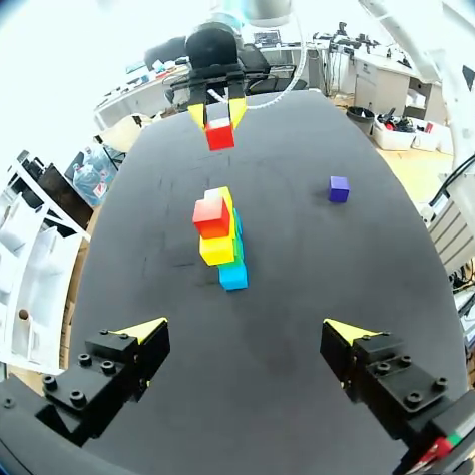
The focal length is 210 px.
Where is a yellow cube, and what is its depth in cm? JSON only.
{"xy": [217, 251], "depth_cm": 21.5}
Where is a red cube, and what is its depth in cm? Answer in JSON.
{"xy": [210, 219], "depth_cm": 19.9}
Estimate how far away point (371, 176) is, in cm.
34.4
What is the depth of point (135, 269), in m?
0.33
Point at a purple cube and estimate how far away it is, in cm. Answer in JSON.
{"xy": [340, 187], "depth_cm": 30.3}
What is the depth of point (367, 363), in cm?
5.8
